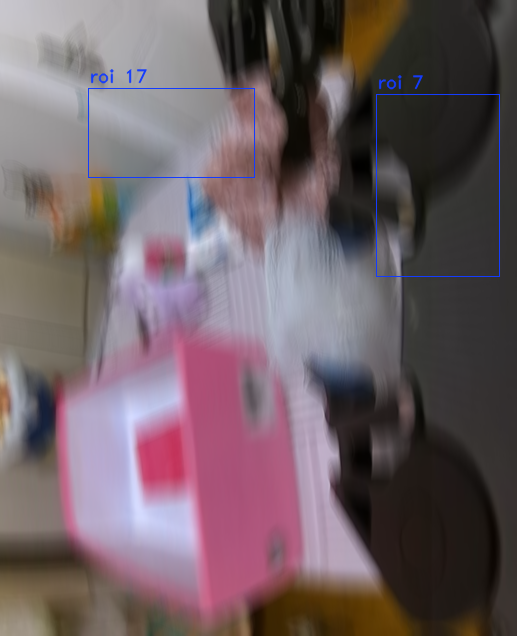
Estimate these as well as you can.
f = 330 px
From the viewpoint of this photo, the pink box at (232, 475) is 7.8 inches away.
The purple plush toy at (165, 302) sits 14.9 inches from the camera.
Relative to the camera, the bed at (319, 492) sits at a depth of 9.3 inches.
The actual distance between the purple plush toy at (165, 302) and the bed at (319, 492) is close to 10.5 inches.
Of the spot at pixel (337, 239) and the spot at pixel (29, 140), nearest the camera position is the spot at pixel (337, 239).
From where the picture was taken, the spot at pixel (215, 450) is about 7.7 inches away.
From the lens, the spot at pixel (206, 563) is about 6.2 inches away.
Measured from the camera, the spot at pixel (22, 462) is 28.6 inches away.
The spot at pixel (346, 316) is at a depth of 4.7 inches.
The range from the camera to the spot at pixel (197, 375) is 8.2 inches.
